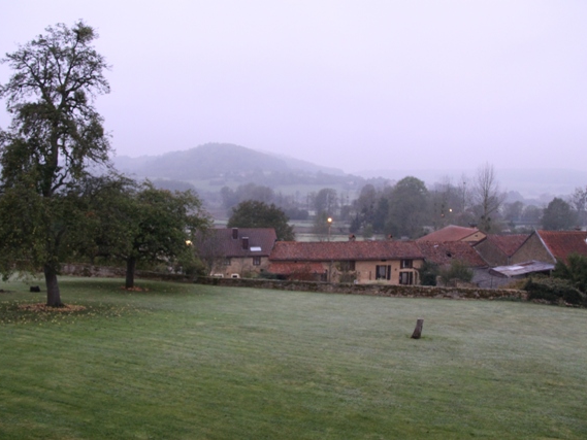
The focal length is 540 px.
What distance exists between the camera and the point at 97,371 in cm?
1154

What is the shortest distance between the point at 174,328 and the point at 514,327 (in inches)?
609

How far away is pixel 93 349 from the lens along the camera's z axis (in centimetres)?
1351

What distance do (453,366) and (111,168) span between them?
47.7ft

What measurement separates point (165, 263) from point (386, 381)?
74.3 feet

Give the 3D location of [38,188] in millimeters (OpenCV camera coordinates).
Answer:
(-9162, -1148, 19415)

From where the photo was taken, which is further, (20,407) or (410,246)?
(410,246)

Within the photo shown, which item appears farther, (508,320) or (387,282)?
(387,282)

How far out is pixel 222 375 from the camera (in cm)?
1193

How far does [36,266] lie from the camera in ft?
60.9

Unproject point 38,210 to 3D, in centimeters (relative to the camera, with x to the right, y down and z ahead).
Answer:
(-856, -31, 1813)

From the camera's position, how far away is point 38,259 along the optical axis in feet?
58.5

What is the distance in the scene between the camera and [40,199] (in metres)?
18.5

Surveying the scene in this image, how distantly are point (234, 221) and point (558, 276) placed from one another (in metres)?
45.5

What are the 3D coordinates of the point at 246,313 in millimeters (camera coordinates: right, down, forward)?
(-2037, 4026, 23310)

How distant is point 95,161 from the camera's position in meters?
20.7

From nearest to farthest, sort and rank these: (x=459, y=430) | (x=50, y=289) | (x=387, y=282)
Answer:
(x=459, y=430)
(x=50, y=289)
(x=387, y=282)

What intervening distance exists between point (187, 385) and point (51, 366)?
3.18m

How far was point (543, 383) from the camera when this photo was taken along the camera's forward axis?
1311cm

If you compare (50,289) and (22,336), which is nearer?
(22,336)

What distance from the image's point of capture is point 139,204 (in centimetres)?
2948

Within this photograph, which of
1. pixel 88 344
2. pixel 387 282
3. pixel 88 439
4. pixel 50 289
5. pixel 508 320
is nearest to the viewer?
pixel 88 439

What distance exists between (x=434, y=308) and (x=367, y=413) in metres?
20.6
